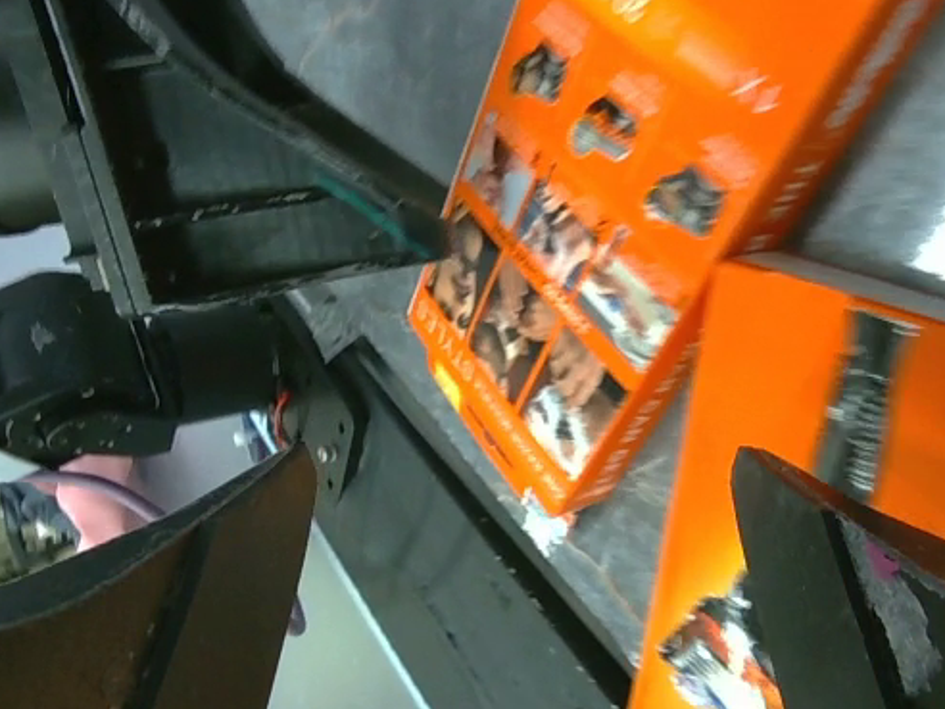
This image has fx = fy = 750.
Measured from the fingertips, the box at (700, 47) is 103 millimeters away.
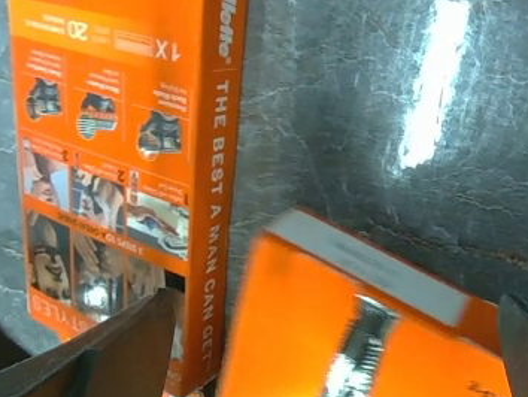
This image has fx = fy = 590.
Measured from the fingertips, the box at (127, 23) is 126 millimeters away.
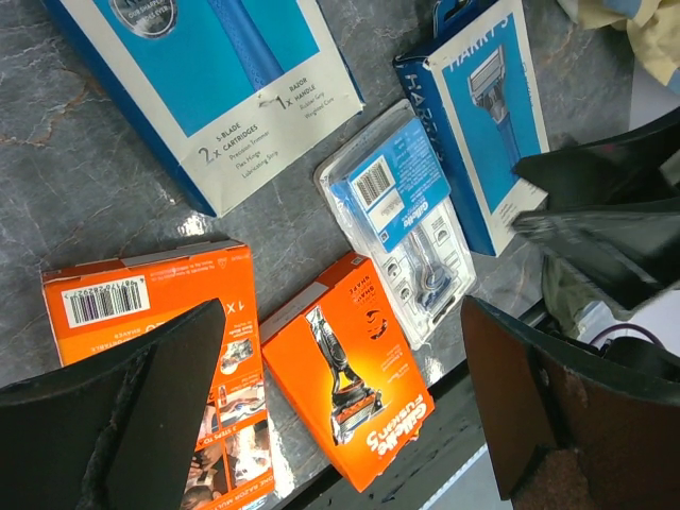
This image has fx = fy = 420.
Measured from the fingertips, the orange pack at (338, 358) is 159 millimeters away.
